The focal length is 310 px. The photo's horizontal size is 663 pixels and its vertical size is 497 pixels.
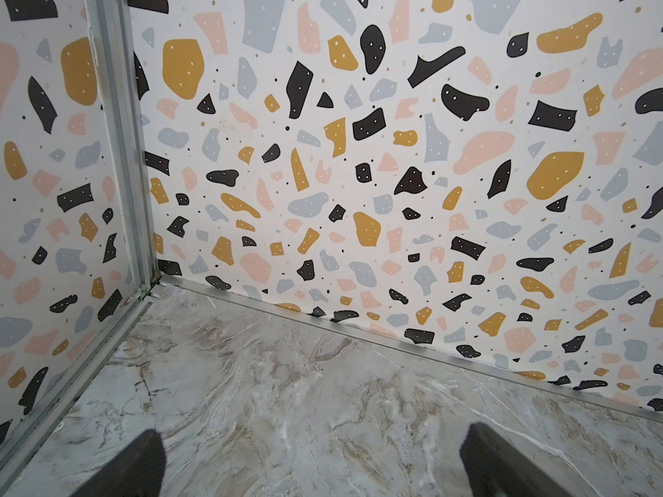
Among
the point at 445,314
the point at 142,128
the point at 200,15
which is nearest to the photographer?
the point at 200,15

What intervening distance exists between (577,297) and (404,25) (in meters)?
0.473

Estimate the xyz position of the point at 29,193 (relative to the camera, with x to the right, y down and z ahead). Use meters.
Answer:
(-0.326, -0.056, 0.316)

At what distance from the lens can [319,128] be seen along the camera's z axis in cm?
41.7

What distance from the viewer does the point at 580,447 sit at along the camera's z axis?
1.648ft

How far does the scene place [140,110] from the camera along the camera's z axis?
0.417 m

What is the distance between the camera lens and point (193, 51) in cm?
38.1

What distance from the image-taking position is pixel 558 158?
0.421m

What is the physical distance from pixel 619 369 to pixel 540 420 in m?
0.208

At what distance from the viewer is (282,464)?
1.188 feet

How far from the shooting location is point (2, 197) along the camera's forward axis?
11.41 inches

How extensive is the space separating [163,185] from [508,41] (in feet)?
1.582

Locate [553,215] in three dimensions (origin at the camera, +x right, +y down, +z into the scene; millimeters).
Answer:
(313, -41, 460)

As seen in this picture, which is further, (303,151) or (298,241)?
(298,241)

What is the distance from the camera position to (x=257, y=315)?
53.2 cm

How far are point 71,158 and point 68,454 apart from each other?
1.040 ft

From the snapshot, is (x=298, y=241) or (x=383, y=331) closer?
(x=298, y=241)

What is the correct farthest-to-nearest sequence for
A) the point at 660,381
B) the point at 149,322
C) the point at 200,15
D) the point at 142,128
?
the point at 660,381 > the point at 149,322 > the point at 142,128 > the point at 200,15

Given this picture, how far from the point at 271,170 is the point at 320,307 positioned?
25.5 cm

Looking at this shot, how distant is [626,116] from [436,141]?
21.1 centimetres

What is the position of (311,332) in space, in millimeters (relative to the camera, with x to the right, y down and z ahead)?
(-37, 140, 535)

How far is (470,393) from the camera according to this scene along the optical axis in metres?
0.525

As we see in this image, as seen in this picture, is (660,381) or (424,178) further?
(660,381)
